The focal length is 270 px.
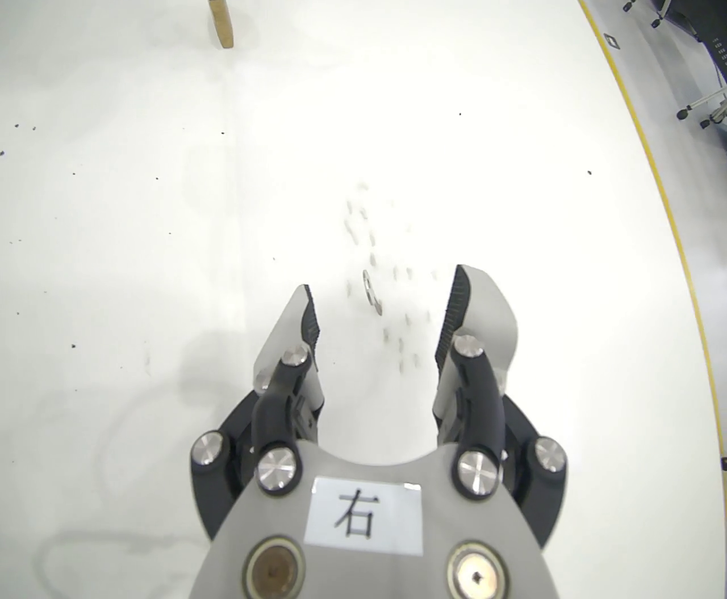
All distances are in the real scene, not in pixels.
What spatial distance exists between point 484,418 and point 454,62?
25.8 centimetres

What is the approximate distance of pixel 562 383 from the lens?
17.7 cm

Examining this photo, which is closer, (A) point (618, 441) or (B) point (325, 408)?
(B) point (325, 408)

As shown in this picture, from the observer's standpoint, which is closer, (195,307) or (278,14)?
(195,307)

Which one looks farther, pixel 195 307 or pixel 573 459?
pixel 573 459

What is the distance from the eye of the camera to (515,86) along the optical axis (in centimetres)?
22.0

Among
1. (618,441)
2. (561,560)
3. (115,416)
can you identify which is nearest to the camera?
(115,416)

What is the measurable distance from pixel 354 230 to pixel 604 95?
284mm

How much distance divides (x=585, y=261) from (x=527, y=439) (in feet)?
0.61

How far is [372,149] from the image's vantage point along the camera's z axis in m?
0.18

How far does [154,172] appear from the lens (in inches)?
6.07

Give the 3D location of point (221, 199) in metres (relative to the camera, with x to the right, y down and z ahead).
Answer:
(-0.088, -0.051, 0.158)

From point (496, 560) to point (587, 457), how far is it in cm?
18.4

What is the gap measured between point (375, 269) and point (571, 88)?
0.832 ft

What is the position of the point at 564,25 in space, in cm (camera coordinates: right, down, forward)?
(19.3, -26.2, 25.5)

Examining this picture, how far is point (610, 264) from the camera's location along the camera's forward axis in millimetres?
207

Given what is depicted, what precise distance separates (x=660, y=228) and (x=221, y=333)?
0.35 meters

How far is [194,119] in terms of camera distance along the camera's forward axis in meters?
0.17

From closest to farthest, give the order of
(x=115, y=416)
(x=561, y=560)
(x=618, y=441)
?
(x=115, y=416)
(x=561, y=560)
(x=618, y=441)

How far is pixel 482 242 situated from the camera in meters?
0.18

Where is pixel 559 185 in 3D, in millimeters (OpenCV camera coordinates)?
(146, -78, 210)

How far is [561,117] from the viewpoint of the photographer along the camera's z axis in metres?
0.23

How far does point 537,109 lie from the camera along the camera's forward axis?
22.1 centimetres
